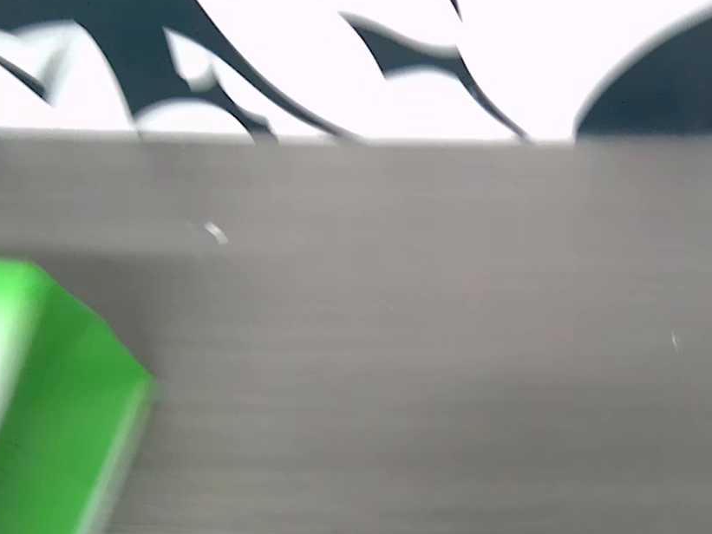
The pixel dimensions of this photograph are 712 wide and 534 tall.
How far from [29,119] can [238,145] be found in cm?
18.4

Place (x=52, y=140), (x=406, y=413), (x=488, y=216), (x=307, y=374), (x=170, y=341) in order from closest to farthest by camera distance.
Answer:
1. (x=406, y=413)
2. (x=307, y=374)
3. (x=170, y=341)
4. (x=488, y=216)
5. (x=52, y=140)

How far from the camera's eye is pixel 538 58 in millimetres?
439

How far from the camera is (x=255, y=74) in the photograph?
48.0 cm

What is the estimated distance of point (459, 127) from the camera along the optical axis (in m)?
0.482

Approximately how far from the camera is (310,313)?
0.365 meters

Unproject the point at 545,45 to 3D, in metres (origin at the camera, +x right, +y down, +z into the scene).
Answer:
(0.147, -0.159, 0.432)

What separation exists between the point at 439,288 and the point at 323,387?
9.5 centimetres

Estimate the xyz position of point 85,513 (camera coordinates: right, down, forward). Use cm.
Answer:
(-12.3, 10.7, 29.1)

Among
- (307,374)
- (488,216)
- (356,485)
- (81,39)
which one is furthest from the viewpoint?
(81,39)

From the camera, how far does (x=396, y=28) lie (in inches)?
17.38

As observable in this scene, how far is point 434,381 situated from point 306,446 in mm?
75

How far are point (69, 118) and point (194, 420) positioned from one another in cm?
31.8

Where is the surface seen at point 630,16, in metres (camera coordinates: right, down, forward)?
(0.206, -0.174, 0.411)

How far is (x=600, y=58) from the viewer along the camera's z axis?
1.421 feet

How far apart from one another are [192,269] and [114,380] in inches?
4.26

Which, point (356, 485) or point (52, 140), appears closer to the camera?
point (356, 485)

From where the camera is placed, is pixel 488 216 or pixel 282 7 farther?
pixel 282 7

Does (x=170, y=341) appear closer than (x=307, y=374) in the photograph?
No

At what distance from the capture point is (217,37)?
465 millimetres

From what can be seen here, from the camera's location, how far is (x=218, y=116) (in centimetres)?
50.7

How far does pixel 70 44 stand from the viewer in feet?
1.591

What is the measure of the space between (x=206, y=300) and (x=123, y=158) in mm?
175
